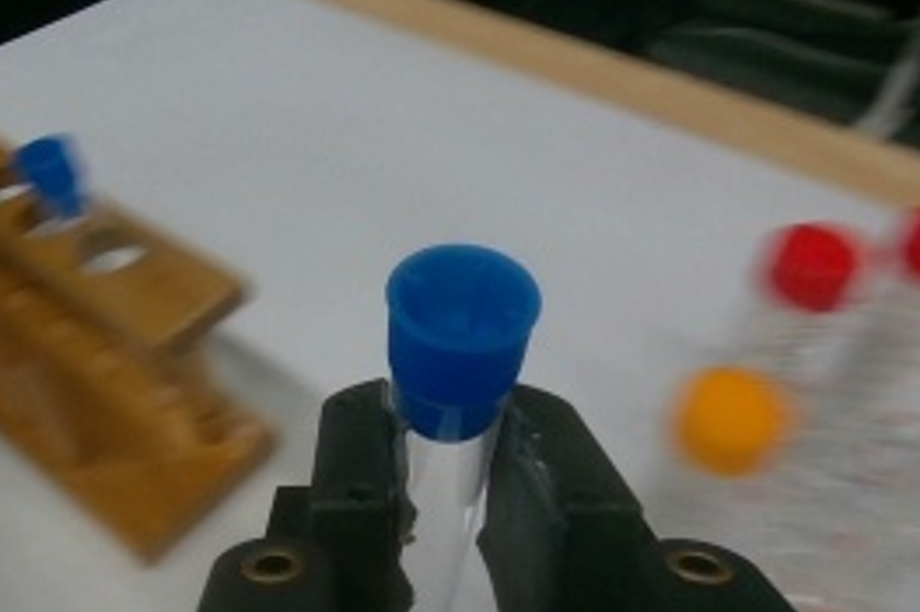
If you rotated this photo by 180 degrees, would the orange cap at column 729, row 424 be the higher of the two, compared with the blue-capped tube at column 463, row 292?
yes
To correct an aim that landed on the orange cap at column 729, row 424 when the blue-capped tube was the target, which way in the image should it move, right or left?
left
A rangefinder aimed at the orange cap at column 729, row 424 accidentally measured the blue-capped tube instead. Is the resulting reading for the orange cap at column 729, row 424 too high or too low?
too low
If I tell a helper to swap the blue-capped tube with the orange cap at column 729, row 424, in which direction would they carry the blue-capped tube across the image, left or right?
right
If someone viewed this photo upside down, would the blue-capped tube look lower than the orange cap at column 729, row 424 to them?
yes
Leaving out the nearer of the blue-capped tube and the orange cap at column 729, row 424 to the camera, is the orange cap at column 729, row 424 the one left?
yes
